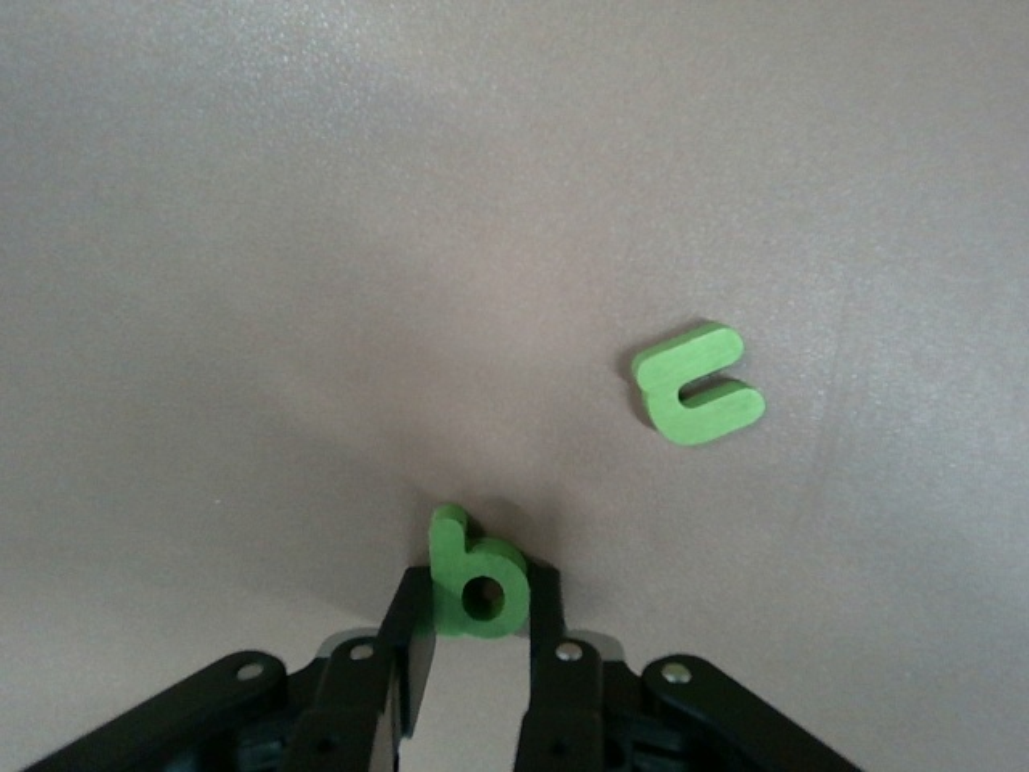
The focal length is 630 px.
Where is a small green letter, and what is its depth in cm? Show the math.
Position in the image: (724, 409)
Edges: (679, 337), (719, 437)
Apparent size = sqrt((719 - 679)^2 + (437 - 337)^2) = 108 px
Actual size: about 2.4 cm
Distance from the camera = focal length * actual size / apparent size = 630 * 2.4 / 108 = 14.0 cm
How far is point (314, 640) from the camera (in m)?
0.16
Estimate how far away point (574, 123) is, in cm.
13.2
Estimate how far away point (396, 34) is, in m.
0.13
